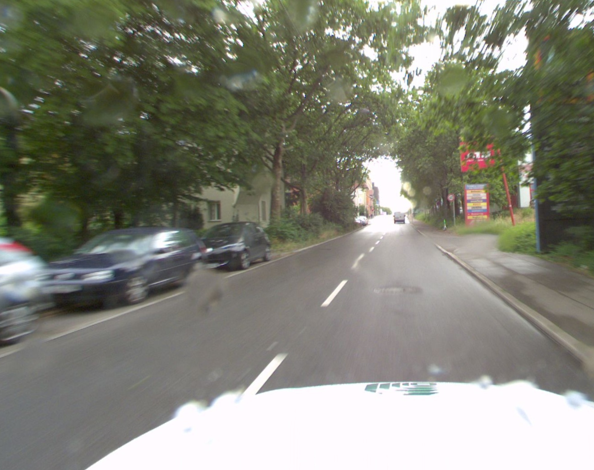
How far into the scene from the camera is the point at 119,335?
6.76 metres

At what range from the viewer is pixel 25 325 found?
7.00 m

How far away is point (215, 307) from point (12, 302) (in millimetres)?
2781

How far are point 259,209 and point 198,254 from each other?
26.2 metres

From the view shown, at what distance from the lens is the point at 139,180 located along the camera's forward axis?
894 inches

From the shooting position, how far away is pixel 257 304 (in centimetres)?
831

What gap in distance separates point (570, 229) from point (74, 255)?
473 inches

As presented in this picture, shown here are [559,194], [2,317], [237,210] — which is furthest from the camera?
[237,210]

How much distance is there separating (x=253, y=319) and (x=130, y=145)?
37.9ft

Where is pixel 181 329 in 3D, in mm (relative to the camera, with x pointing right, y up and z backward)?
(-1534, -1318, -6861)

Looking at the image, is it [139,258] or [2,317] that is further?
[139,258]

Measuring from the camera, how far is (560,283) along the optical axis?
311 inches

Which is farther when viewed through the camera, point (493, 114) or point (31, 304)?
point (493, 114)

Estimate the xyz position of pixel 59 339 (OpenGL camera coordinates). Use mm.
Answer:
(-2980, -1340, -6707)

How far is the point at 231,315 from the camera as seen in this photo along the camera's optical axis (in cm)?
754

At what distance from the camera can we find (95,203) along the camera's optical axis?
18904 mm

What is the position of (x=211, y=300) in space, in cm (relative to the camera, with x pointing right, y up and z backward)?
(-150, -123, -906)

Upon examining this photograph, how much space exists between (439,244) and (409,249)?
276 centimetres

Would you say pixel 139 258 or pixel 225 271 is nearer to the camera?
pixel 139 258

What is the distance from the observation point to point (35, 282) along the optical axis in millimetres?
7051

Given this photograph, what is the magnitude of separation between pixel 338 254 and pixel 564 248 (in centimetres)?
941

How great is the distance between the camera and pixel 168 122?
1704 cm

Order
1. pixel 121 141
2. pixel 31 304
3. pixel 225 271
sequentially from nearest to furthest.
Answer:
pixel 31 304 < pixel 225 271 < pixel 121 141
